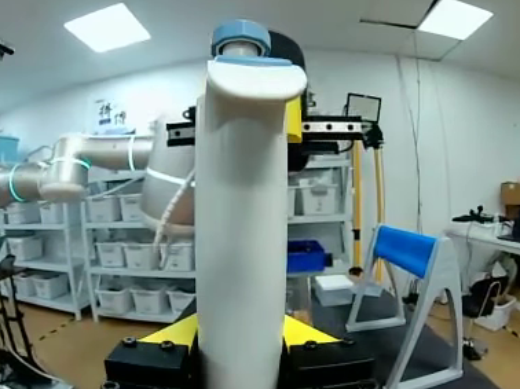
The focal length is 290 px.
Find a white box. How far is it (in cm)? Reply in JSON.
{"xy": [319, 198], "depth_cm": 214.0}
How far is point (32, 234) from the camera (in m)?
2.981
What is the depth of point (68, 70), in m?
2.531
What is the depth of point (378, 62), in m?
2.542
